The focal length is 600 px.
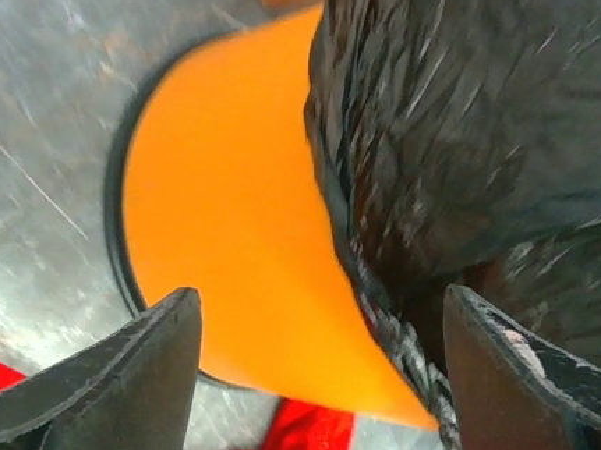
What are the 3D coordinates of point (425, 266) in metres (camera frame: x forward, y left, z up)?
(0.179, -0.038, -0.013)

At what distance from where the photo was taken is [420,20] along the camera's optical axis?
0.577ft

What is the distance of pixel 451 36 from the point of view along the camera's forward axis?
0.561 feet

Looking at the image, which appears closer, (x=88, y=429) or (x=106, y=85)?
(x=88, y=429)

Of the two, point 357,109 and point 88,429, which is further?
point 357,109

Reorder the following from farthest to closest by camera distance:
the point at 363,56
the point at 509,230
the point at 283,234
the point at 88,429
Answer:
the point at 283,234
the point at 363,56
the point at 509,230
the point at 88,429

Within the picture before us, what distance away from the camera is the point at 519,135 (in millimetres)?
161

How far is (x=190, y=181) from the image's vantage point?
282 mm

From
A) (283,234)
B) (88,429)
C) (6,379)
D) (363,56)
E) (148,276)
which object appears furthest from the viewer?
(148,276)

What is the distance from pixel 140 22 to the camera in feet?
1.120

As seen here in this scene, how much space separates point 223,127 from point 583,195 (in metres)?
0.166

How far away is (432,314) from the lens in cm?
18.2

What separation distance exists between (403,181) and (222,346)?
15.8 cm

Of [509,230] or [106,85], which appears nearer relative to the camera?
[509,230]

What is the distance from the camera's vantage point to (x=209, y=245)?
0.906 feet

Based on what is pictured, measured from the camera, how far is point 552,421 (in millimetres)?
74

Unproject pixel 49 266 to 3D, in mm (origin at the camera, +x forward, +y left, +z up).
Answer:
(304, 124, -21)

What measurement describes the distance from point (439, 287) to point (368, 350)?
63 millimetres

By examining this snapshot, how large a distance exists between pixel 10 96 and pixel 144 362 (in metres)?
0.238

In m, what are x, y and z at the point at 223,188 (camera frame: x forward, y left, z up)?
(0.265, 0.033, 0.016)

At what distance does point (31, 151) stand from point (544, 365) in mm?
274

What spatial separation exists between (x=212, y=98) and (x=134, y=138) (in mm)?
62

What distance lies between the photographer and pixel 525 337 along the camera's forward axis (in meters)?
0.105
